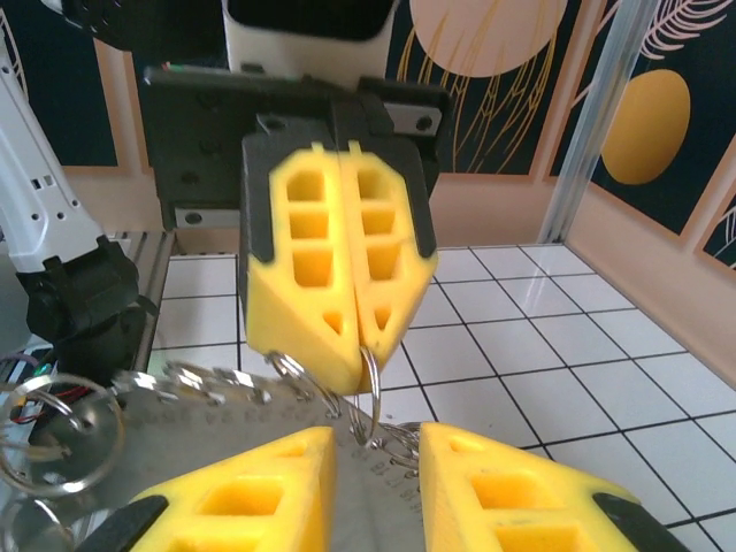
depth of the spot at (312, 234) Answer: 4.8 inches.
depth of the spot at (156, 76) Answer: 4.9 inches.
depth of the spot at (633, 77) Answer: 29.2 inches.
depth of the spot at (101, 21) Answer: 8.3 inches.
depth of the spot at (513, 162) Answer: 32.8 inches.
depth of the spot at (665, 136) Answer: 27.3 inches.
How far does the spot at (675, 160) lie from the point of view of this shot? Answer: 26.7 inches.
